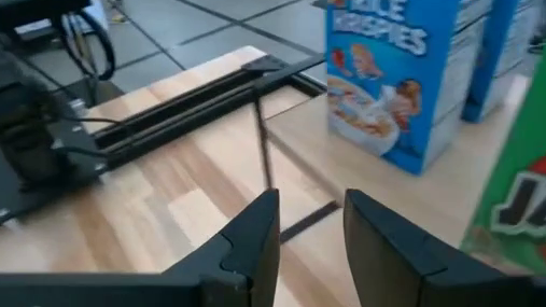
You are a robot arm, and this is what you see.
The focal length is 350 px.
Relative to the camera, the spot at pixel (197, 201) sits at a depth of 40.7 centimetres.
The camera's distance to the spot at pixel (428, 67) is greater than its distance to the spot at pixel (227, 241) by 9.4 centimetres.
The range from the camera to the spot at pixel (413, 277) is 6.0 centimetres.
